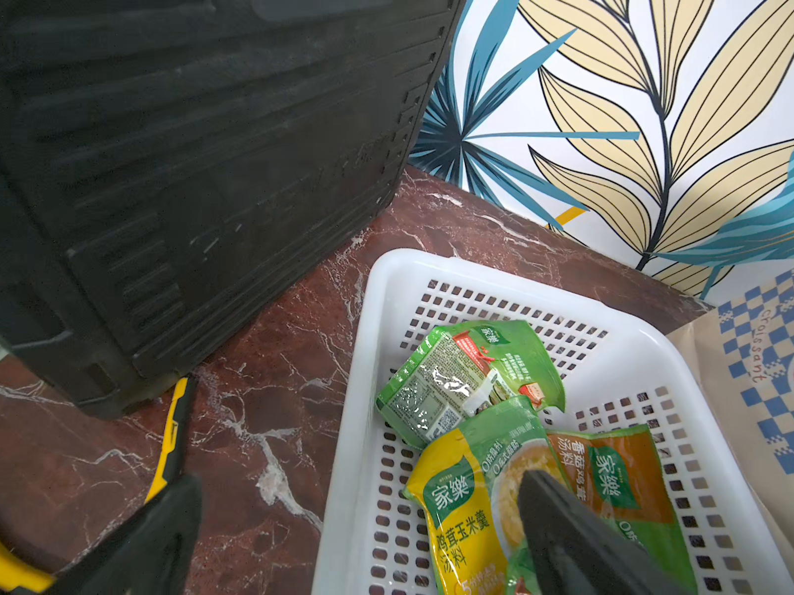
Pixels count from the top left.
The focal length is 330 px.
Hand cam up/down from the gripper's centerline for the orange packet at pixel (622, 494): Down.
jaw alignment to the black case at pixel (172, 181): Left: 0.083m; up: 0.064m.
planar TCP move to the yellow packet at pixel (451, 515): Right: 0.064m; down: 0.144m.
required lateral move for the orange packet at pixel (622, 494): Right.
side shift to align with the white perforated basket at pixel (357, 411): Left: 0.002m.
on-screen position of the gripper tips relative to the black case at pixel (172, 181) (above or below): Below.
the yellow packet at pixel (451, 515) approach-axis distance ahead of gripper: 0.080m.
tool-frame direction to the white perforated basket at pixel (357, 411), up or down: Down.
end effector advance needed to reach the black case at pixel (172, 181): 0.091m.
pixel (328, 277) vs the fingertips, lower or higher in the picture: Higher.
